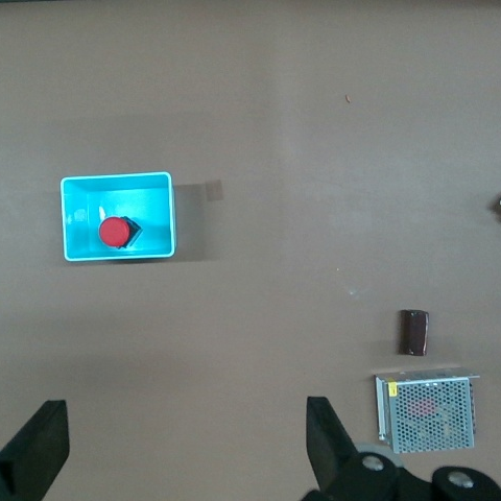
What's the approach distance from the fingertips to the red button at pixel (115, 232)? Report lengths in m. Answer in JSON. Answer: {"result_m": 0.351}
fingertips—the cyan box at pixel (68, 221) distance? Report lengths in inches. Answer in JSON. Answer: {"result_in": 16.6}
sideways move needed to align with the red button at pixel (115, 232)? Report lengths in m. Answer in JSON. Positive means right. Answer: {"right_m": -0.116}
